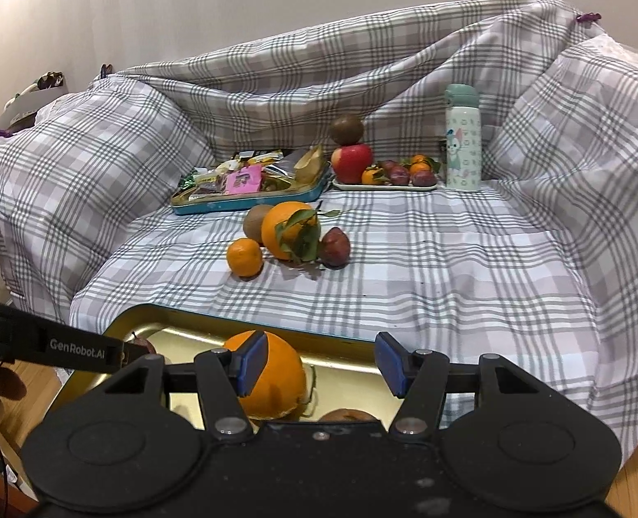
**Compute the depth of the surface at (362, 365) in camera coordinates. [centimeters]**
25.2 cm.

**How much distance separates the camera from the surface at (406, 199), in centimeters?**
47.4 cm.

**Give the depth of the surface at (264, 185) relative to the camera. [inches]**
20.1 in.

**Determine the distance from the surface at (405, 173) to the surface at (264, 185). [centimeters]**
24.2 cm.

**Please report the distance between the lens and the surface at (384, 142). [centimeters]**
59.0 cm.

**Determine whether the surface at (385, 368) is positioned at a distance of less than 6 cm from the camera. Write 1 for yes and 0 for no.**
0

